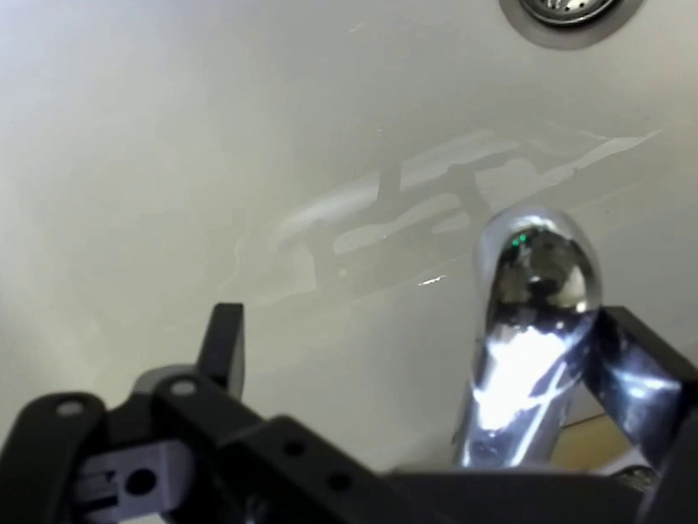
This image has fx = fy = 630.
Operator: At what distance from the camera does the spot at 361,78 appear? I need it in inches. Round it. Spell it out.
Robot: twenty inches
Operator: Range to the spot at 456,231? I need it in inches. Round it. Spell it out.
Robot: twenty-one inches
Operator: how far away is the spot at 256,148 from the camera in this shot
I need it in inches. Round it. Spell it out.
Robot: twenty inches
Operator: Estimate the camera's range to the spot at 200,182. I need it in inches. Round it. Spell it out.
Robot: twenty-one inches
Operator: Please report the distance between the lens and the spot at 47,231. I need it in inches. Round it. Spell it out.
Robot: twenty-one inches
